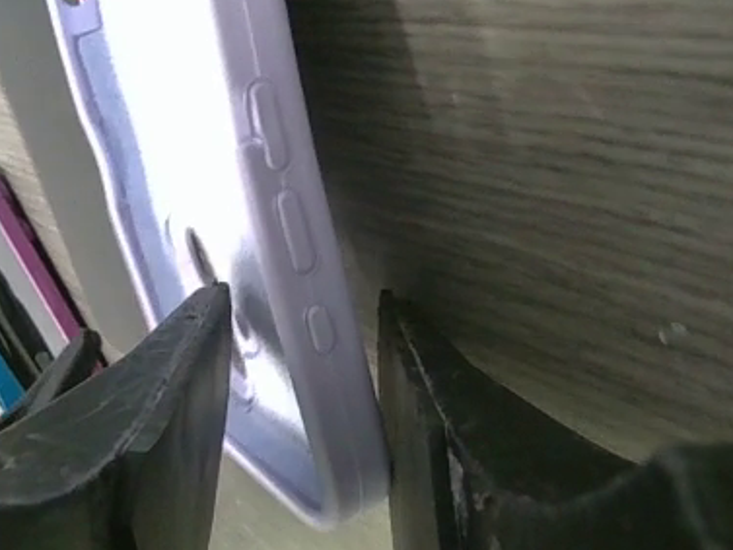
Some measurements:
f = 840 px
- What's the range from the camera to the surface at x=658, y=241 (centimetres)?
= 10.1
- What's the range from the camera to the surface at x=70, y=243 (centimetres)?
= 28.3
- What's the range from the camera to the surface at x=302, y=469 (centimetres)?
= 14.0
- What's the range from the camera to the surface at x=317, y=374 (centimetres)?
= 12.5
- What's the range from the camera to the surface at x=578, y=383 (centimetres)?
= 12.5
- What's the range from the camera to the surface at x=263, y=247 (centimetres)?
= 11.8
